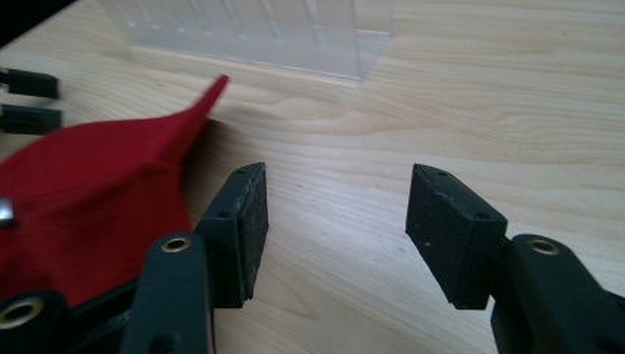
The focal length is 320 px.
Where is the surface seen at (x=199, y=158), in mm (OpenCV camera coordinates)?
(-82, -13, 235)

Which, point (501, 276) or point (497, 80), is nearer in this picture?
point (501, 276)

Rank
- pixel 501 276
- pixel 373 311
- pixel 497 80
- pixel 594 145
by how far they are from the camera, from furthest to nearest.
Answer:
pixel 497 80 → pixel 594 145 → pixel 373 311 → pixel 501 276

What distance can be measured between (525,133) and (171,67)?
31.0 centimetres

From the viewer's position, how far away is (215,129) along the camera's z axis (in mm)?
250

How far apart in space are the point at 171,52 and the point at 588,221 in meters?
0.370

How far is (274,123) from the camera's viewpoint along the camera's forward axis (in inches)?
9.41

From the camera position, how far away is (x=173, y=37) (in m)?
0.321

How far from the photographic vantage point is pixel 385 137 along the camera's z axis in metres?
0.209

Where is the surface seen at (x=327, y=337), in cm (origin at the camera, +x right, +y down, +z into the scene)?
(0.7, 7.4, 14.7)

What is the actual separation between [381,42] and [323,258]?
194mm

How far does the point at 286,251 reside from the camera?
0.579 ft

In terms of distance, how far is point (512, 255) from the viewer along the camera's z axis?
0.225 ft

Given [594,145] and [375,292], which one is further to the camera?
[594,145]

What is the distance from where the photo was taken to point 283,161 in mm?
215

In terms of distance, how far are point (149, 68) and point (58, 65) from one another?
143 millimetres

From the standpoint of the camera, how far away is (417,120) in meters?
0.213

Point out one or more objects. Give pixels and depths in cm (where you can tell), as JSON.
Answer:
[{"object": "tray", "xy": [251, 34], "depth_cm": 26.4}, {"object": "cap", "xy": [95, 199]}]
